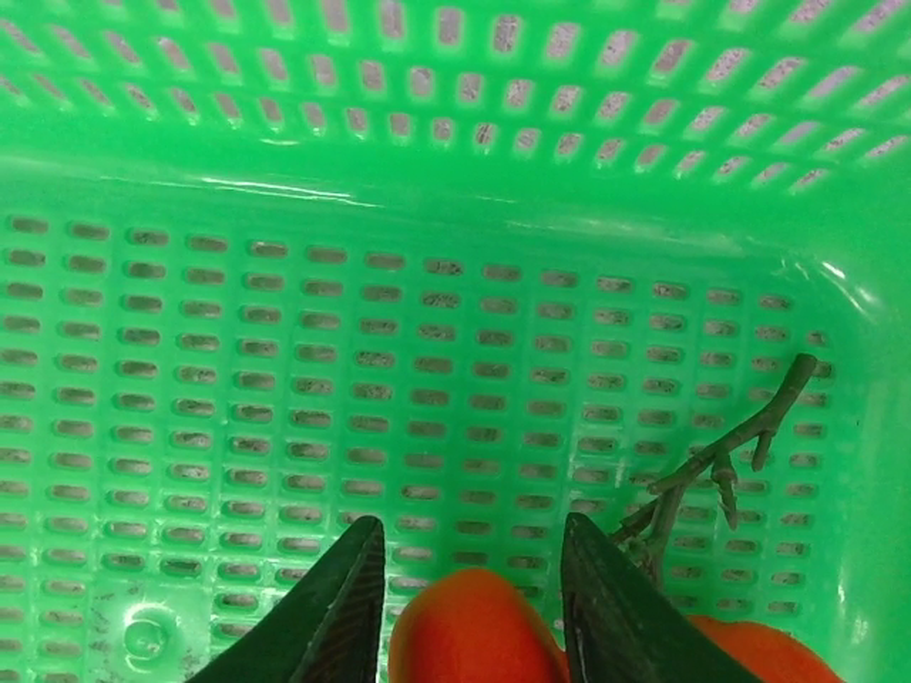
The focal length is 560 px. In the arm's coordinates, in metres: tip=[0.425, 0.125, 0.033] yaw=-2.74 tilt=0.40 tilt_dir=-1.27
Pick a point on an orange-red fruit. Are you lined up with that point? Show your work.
Orange-red fruit: pixel (477, 638)
Going straight down, the gripper lands at: (468, 504)
Offset right in the picture ≈ 0.001 m
Offset up in the picture ≈ -0.011 m
Picture right, in the arm's axes = (cos(yaw), sin(yaw)) = (cos(-2.74), sin(-2.74)) = (-0.920, -0.391)
Picture up, in the arm's axes = (-sin(yaw), cos(yaw)) = (0.391, -0.920)
Move = offset right × picture right + offset up × picture up = 0.001 × (-0.920, -0.391) + (-0.011) × (0.391, -0.920) = (-0.005, 0.010) m
Target = tip + move = (0.425, 0.125) + (-0.005, 0.010) = (0.420, 0.135) m
Length of the move = √((-0.005)² + 0.010²) = 0.011 m
Lined up (within 0.02 m)? 0.011 < 0.02, so yes
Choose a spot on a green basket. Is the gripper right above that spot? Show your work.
Green basket: pixel (427, 283)
Going straight down, the gripper lands at: (468, 504)
Offset right in the picture ≈ -0.008 m
Offset up in the picture ≈ 0.046 m
Picture right, in the arm's axes = (cos(yaw), sin(yaw)) = (cos(-2.74), sin(-2.74)) = (-0.920, -0.391)
Picture up, in the arm's axes = (-sin(yaw), cos(yaw)) = (0.391, -0.920)
Move = offset right × picture right + offset up × picture up = -0.008 × (-0.920, -0.391) + 0.046 × (0.391, -0.920) = (0.025, -0.039) m
Target = tip + move = (0.425, 0.125) + (0.025, -0.039) = (0.450, 0.086) m
Length of the move = √(0.025² + (-0.039)²) = 0.046 m
Lined up (within 0.02 m)? 0.046 ≥ 0.02, so no
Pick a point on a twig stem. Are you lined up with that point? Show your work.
Twig stem: pixel (712, 457)
Going straight down, the gripper lands at: (468, 504)
Offset right in the picture ≈ 0.052 m
Offset up in the picture ≈ 0.009 m
Picture right, in the arm's axes = (cos(yaw), sin(yaw)) = (cos(-2.74), sin(-2.74)) = (-0.920, -0.391)
Picture up, in the arm's axes = (-sin(yaw), cos(yaw)) = (0.391, -0.920)
Move = offset right × picture right + offset up × picture up = 0.052 × (-0.920, -0.391) + 0.009 × (0.391, -0.920) = (-0.044, -0.029) m
Target = tip + move = (0.425, 0.125) + (-0.044, -0.029) = (0.381, 0.096) m
Length of the move = √((-0.044)² + (-0.029)²) = 0.053 m
Lined up (within 0.02 m)? 0.053 ≥ 0.02, so no
